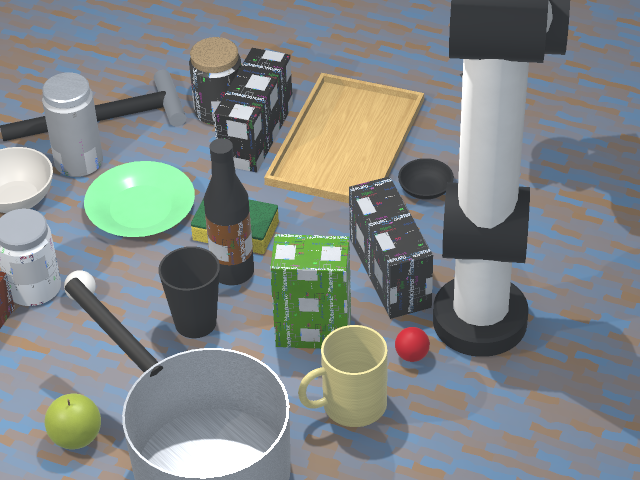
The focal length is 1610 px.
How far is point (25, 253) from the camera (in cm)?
214.2
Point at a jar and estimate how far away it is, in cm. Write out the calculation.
Location: (28, 257)
Opposite edges: (17, 209), (36, 304)
Apparent size = √((36 − 17)² + (304 − 209)²) = 97 px
Real size ≈ 13.5 cm
Distance from the camera = focal length × real size ÷ apparent size = 1610 × 13.5 ÷ 97 = 224.1 cm
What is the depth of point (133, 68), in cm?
258.1
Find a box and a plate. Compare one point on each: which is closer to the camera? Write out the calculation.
Box: pixel (390, 247), depth ≈ 213.3 cm
Plate: pixel (139, 199), depth ≈ 235.8 cm
Comparison: 213.3 < 235.8
Answer: box
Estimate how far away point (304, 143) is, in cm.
243.7
